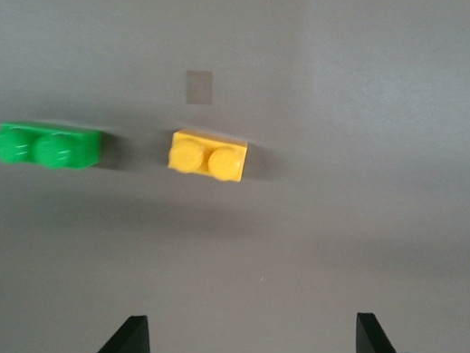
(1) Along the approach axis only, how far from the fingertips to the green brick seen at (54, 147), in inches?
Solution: 4.4 in
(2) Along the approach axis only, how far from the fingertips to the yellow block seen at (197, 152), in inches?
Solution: 4.9 in
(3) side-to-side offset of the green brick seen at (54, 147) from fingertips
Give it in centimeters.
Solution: Left by 16.0 cm
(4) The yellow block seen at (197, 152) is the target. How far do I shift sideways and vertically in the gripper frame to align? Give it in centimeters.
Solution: Left by 5.3 cm / up by 8.0 cm
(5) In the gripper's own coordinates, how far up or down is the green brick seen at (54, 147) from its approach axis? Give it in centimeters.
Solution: Up by 8.4 cm
